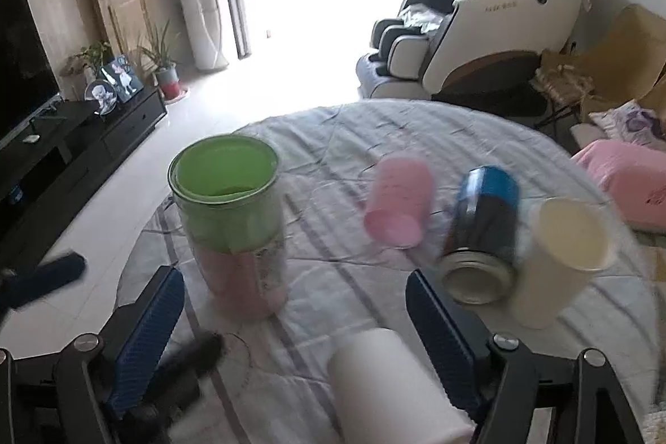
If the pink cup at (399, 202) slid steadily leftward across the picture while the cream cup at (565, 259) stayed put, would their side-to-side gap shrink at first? no
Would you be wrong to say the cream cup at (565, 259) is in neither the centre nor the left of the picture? no
